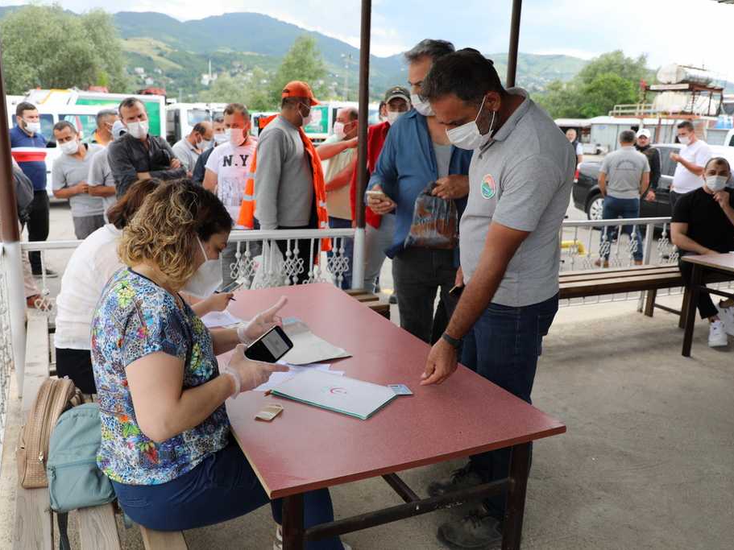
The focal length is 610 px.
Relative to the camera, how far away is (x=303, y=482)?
1.37 meters

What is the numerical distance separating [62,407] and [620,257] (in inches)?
292

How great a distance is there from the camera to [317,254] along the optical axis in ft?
15.1

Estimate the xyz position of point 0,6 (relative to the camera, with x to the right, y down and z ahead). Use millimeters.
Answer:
(-1805, -1321, 3005)

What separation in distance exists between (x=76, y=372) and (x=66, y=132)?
12.9 feet

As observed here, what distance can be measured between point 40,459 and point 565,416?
267 centimetres

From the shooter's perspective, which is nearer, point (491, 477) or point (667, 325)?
point (491, 477)

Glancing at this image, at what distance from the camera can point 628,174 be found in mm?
7191

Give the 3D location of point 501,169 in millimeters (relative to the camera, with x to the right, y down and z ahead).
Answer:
(439, -344, 2011)

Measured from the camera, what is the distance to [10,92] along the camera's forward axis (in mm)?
30714

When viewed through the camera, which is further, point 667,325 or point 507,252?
point 667,325

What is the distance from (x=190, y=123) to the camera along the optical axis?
618 inches

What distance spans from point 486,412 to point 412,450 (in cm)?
31

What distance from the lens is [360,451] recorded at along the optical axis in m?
1.51

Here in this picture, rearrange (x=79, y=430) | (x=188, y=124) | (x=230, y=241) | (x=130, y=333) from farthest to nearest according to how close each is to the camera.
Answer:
(x=188, y=124) > (x=230, y=241) > (x=79, y=430) > (x=130, y=333)

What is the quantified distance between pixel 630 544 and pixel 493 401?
1098 mm

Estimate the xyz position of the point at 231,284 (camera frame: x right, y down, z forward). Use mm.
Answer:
(-928, 66, 4204)

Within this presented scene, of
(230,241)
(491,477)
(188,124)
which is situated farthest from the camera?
(188,124)

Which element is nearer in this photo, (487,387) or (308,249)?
(487,387)

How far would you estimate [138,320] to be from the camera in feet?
4.67

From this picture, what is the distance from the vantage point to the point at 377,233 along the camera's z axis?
4669mm

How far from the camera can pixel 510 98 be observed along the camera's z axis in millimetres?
2061

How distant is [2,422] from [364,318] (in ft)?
5.00
